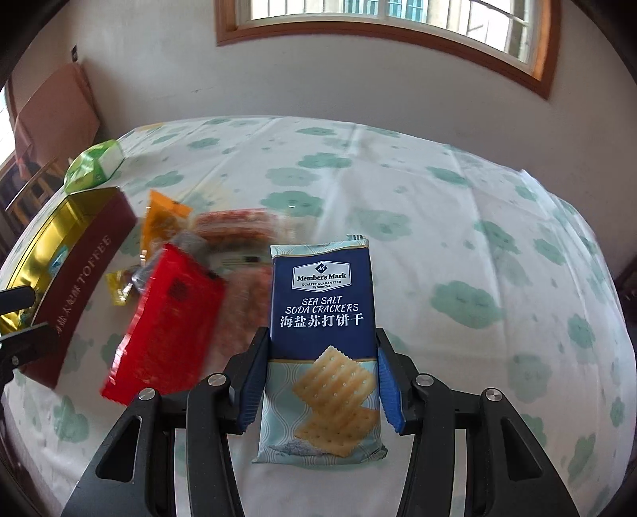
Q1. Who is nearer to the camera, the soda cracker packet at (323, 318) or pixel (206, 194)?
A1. It looks like the soda cracker packet at (323, 318) is nearer.

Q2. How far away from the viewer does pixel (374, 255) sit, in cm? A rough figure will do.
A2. Its depth is about 21 cm.

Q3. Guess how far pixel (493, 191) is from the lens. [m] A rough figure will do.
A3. About 0.29 m.

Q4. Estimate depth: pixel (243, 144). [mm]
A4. It's 341 mm away.

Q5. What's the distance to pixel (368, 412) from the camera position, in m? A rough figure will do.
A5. About 0.08 m.

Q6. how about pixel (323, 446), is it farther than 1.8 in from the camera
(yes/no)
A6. Yes.

